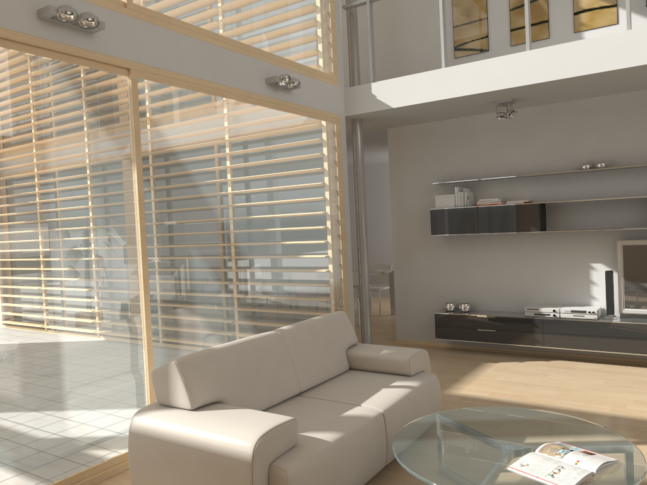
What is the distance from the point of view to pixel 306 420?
3200mm

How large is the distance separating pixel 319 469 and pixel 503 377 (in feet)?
10.2

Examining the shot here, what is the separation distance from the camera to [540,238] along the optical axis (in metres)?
6.07

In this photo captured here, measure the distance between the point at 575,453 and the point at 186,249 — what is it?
111 inches

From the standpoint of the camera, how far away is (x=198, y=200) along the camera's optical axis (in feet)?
14.0

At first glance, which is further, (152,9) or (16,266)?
(152,9)

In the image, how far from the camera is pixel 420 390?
149 inches

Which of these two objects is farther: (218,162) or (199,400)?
(218,162)

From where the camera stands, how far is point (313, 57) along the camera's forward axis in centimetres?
560

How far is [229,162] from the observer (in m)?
4.55

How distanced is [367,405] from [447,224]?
11.0ft

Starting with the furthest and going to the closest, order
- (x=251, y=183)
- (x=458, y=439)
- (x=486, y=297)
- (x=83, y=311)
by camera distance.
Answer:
(x=486, y=297), (x=251, y=183), (x=83, y=311), (x=458, y=439)

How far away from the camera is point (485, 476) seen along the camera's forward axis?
252 centimetres

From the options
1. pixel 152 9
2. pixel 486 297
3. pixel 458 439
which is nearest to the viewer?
pixel 458 439

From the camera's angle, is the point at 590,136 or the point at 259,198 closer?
the point at 259,198

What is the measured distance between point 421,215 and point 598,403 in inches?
119

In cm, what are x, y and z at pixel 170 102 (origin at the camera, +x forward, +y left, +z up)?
(405, 110, 101)

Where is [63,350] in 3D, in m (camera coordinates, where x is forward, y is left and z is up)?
(3.35, 1.55, -0.64)

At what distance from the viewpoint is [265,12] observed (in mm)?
4977

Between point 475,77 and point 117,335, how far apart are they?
3.86m

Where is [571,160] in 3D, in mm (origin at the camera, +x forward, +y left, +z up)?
(5860, -2594, 856)

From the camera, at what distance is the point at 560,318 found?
18.8 feet

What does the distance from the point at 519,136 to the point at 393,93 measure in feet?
5.01
